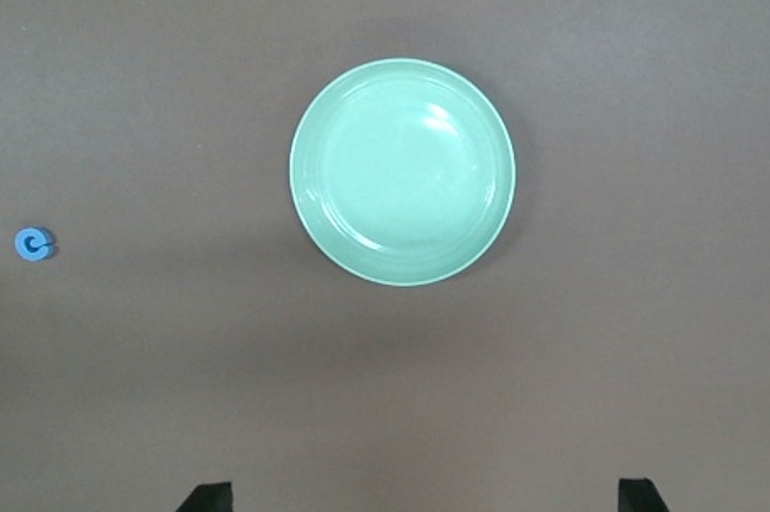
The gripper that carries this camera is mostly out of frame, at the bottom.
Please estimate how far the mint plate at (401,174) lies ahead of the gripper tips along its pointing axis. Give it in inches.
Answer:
17.3 in
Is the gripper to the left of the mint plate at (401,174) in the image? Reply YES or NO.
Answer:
NO
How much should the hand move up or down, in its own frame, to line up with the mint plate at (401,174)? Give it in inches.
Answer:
up: 3.3 in
